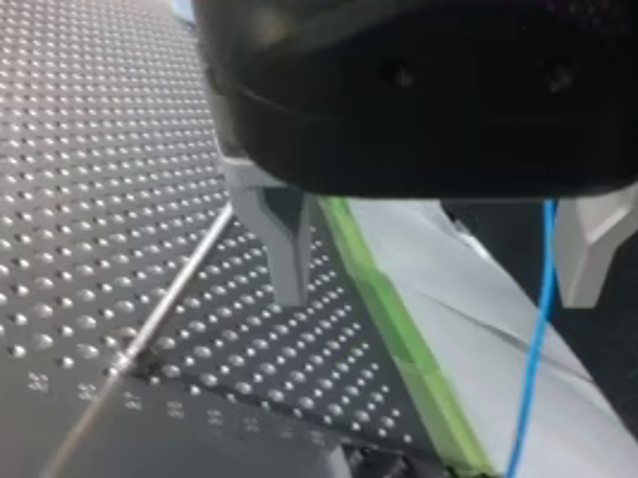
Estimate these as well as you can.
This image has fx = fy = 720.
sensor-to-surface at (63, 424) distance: 29.0 cm
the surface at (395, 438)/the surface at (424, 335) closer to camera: the surface at (395, 438)
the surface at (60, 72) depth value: 55.9 cm
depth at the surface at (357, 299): 53.2 cm
